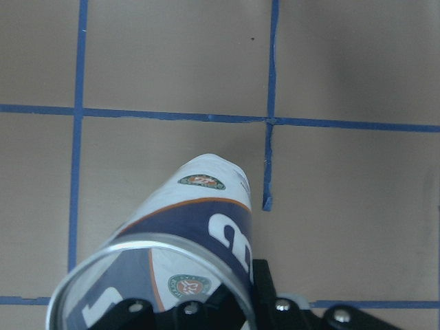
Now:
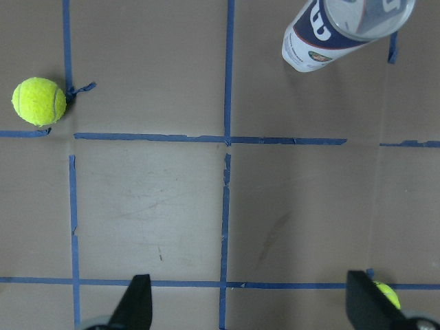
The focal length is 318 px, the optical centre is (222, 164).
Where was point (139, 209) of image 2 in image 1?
out of view
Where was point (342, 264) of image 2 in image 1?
out of view
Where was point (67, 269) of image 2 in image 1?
out of view
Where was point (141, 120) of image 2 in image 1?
out of view
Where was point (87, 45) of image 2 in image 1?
out of view
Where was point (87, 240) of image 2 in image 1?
out of view
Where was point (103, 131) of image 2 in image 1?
out of view
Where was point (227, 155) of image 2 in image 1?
hidden
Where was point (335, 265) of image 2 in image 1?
out of view
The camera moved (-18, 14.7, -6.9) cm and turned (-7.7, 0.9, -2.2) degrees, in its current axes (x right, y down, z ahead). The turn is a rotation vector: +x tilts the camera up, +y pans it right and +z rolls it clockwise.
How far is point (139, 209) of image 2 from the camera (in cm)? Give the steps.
Match in image 1: out of view, so can't triangulate
Depth by eye ≈ 50.9 cm
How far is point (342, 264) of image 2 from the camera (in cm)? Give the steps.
Match in image 1: out of view, so can't triangulate
Depth by eye ≈ 52.7 cm
